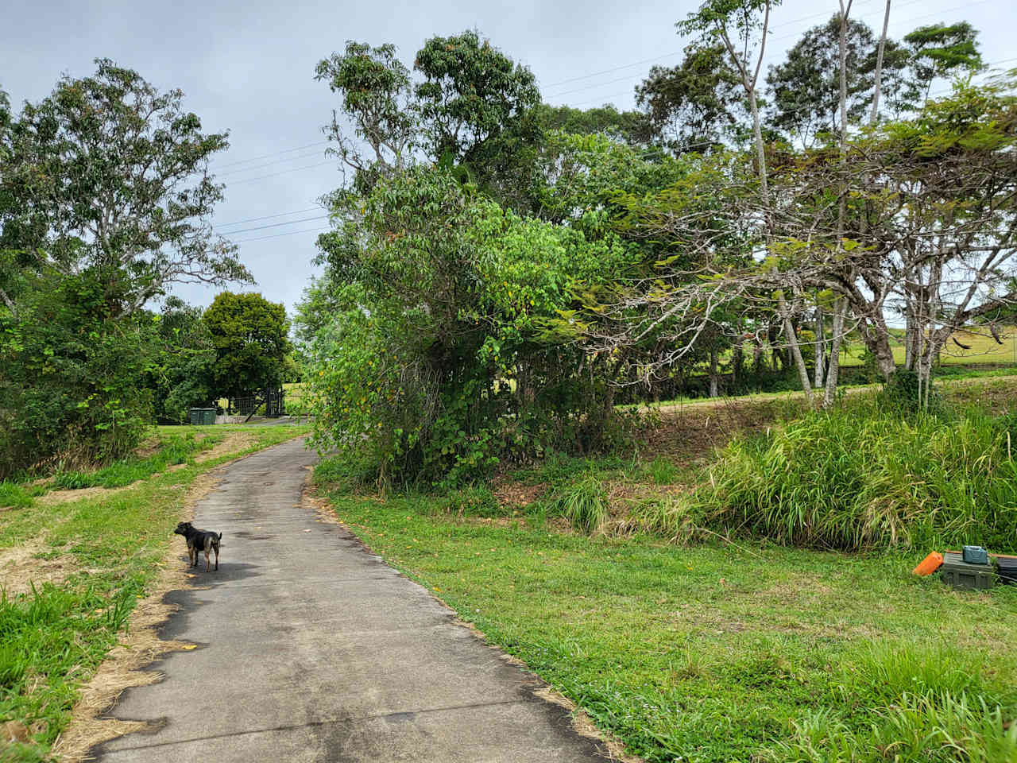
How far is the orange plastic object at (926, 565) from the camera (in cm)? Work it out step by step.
Edge pixels: (917, 576), (941, 554)
True size: about 31.9 cm
Size in the image = sqrt((941 - 917)^2 + (576 - 554)^2) = 33 px
Focal length: about 700 px
Depth = focal length * true size / size in the image = 700 * 31.9 / 33 = 676.7 cm
